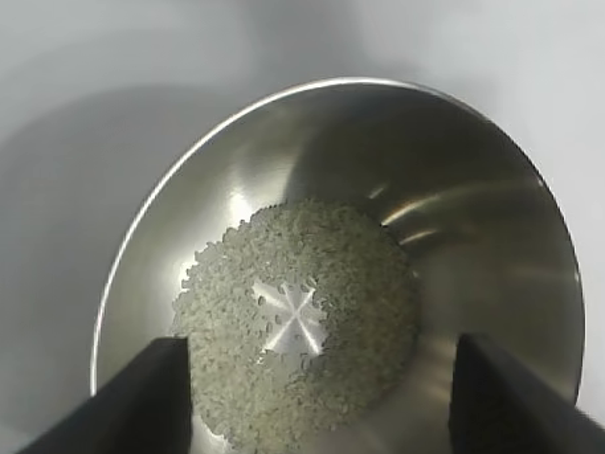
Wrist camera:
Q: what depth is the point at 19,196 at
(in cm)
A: Around 31.9 cm.
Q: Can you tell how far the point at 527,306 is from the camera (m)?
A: Around 0.315 m.
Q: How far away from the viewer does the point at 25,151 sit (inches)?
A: Around 12.5 in.
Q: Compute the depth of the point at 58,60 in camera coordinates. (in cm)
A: Around 32.2 cm.
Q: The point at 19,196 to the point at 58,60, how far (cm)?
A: Around 6.5 cm.
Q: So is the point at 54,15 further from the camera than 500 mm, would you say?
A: No.
